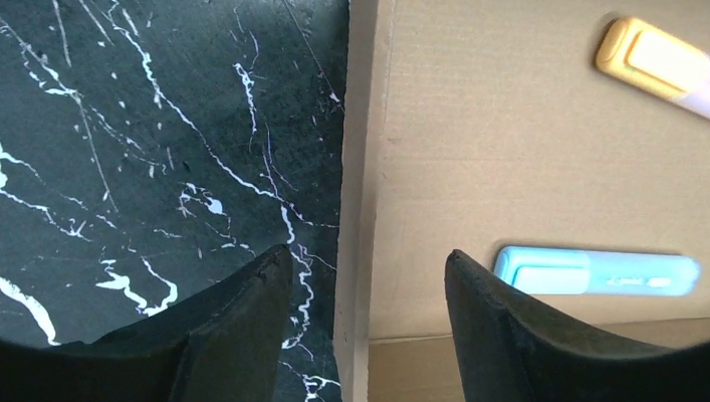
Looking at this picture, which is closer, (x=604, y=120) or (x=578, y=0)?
(x=578, y=0)

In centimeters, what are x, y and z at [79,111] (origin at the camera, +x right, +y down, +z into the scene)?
(-10.4, -3.4, 16.8)

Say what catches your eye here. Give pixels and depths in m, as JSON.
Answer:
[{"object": "blue marker", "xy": [596, 270], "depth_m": 0.211}]

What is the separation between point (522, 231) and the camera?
0.706 feet

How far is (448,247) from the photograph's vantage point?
212 mm

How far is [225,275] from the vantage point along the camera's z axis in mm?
202

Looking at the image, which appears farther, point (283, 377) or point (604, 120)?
point (283, 377)

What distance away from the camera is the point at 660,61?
17.5 centimetres

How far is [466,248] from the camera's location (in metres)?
0.214

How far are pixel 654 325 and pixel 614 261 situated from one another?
7.0 centimetres

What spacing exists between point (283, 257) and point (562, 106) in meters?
0.145

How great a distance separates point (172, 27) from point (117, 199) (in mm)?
73

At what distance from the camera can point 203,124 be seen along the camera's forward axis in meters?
0.176

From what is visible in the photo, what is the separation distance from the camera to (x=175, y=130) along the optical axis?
0.175 meters

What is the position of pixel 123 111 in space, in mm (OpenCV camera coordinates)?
(-89, -35, 170)

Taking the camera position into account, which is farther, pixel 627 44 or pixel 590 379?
pixel 627 44

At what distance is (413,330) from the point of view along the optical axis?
0.746ft

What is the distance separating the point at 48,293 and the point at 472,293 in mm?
186
